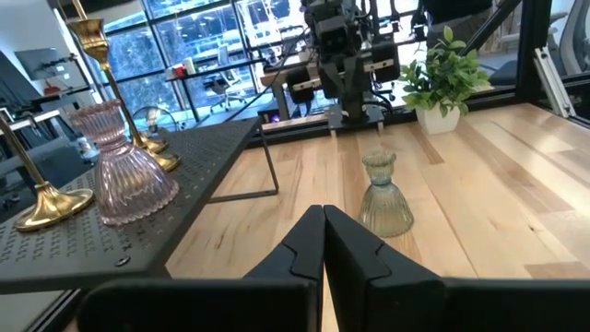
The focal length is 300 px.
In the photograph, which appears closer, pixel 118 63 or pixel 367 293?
pixel 367 293

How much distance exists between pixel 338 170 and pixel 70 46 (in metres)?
4.900

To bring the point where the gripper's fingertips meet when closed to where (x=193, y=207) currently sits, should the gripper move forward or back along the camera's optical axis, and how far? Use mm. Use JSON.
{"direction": "forward", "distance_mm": 140}

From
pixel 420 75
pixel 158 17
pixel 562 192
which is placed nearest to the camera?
pixel 562 192

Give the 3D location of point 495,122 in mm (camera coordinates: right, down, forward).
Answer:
(401, -95, 597)

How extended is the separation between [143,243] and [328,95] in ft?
1.219

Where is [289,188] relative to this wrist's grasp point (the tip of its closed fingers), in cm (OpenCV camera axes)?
(-2.3, 1.6, 42.9)

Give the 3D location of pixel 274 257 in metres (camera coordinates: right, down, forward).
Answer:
(-0.005, 0.020, 0.067)

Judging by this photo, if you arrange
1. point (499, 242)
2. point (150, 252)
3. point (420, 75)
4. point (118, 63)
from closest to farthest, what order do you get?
point (150, 252) < point (499, 242) < point (420, 75) < point (118, 63)

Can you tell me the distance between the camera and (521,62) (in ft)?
2.031

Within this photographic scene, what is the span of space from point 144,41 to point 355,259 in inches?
204.96

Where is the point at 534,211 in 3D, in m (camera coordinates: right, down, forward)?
(0.283, 0.050, 0.351)

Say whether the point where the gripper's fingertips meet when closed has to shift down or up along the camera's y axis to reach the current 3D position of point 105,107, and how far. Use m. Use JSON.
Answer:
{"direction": "up", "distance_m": 0.068}

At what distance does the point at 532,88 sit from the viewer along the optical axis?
62.8 cm

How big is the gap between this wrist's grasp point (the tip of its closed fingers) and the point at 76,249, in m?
0.218

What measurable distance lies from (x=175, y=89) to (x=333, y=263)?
4932 mm

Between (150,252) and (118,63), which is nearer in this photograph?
(150,252)

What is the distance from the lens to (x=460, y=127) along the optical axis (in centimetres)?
61.1

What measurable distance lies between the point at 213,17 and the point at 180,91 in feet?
3.879

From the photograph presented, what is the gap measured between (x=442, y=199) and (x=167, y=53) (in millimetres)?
4776

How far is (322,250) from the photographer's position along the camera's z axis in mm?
73

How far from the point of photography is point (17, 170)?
292.9 cm

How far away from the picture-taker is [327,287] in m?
0.320

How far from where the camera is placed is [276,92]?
1.970 meters

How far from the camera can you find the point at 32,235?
10.46 inches

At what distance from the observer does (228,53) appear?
414.2 centimetres

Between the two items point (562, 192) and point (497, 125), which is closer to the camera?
point (562, 192)
